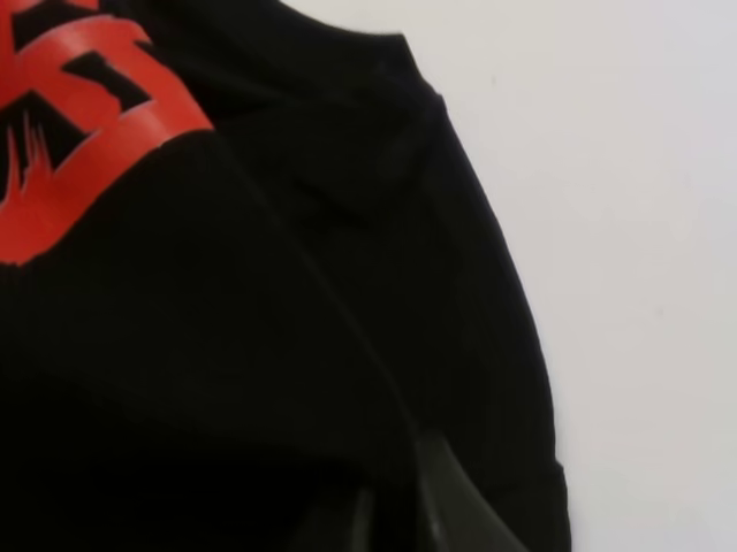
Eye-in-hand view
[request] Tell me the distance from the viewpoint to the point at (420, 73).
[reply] about 0.200 m
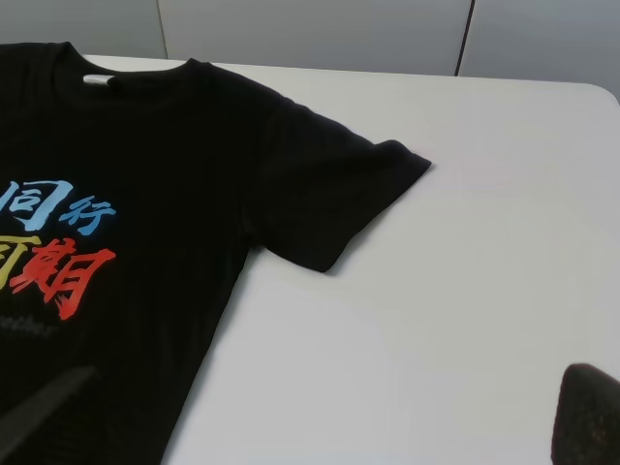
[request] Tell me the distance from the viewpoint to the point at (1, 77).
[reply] about 0.585 m
